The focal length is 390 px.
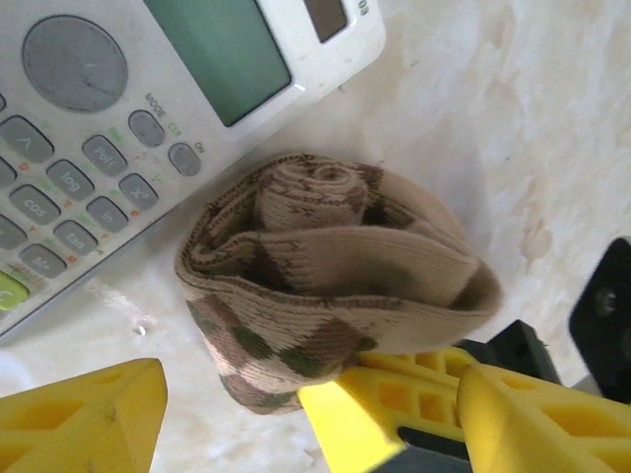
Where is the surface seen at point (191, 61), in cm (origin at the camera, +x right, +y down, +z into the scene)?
(-2.7, -4.1, 8.9)

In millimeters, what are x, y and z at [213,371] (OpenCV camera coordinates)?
(-39, 54, 160)

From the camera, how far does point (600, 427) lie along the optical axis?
0.069 m

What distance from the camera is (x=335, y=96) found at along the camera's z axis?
0.416 feet

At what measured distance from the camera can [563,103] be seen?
189 millimetres

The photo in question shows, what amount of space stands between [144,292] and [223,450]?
0.108 m

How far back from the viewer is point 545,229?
0.794 feet

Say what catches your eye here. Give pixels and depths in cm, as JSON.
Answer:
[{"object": "rolled argyle sock", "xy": [325, 286], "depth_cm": 10.2}, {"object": "calculator", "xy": [118, 128], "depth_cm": 8.7}]

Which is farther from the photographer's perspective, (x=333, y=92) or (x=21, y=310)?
(x=333, y=92)

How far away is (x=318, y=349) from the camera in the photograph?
10.1 centimetres

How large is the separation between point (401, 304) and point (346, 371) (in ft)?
0.130

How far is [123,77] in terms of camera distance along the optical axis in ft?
0.272

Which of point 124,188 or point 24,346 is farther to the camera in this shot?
point 24,346

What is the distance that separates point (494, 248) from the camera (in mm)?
223

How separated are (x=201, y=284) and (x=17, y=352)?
6.5cm

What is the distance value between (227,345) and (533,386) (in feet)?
0.246

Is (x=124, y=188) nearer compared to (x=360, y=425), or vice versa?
(x=124, y=188)

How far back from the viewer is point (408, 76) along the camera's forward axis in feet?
0.451
